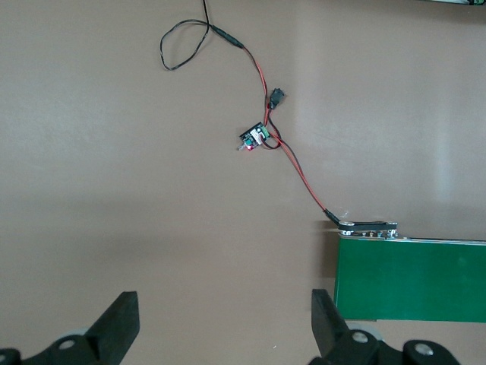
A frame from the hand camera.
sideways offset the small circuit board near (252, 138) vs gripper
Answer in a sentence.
The TCP must translate sideways to align with the small circuit board, by 2 cm right.
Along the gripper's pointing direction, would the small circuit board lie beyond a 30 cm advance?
yes
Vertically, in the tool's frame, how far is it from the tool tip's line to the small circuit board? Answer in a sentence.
The gripper-frame vertical offset from the gripper line to the small circuit board comes out to 12 cm up.
